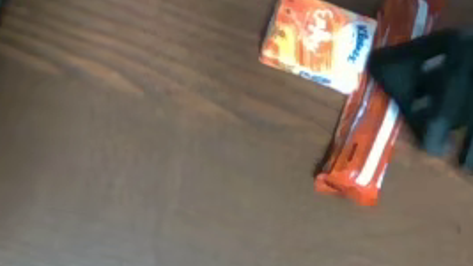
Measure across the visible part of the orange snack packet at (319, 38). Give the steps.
Physical span ≈ 5.7 cm
Endpoints: (305, 77), (332, 4)
Apparent span = √((332 - 305)² + (77 - 4)²) = 78 px
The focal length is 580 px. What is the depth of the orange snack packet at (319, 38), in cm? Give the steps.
Depth = focal length · physical span / apparent span = 580 · 5.7 / 78 = 42.4 cm
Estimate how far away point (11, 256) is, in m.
0.407
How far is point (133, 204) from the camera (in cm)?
42.0
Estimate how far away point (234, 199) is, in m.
0.429
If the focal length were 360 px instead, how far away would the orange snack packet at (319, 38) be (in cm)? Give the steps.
Depth = focal length · physical span / apparent span = 360 · 5.7 / 78 = 26.3 cm
